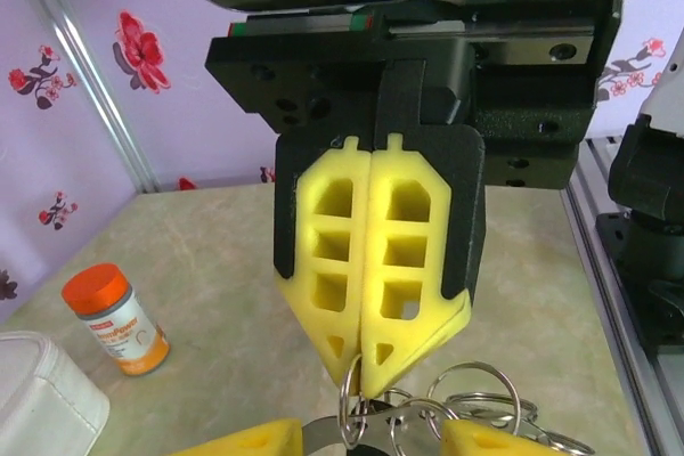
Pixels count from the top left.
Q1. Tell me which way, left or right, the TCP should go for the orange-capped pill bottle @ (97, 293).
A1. left

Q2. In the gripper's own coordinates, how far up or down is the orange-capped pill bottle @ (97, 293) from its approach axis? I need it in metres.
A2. down by 0.133 metres

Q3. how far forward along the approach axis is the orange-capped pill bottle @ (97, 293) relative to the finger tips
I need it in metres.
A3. about 0.258 metres

